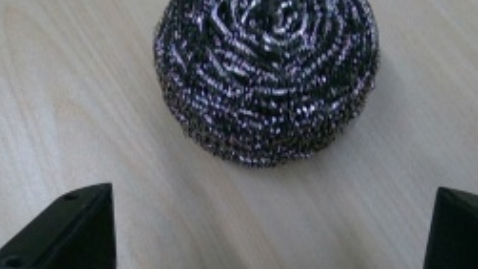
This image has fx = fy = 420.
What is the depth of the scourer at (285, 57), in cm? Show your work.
Real size ~ 5.8 cm
Opposite edges: (155, 57), (378, 57)
Size in the image = 378 - 155 = 223 px
Distance = focal length * real size / size in the image = 420 * 5.8 / 223 = 10.9 cm
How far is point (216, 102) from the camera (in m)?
0.104
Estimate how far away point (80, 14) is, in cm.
15.1
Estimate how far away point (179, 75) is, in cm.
10.6
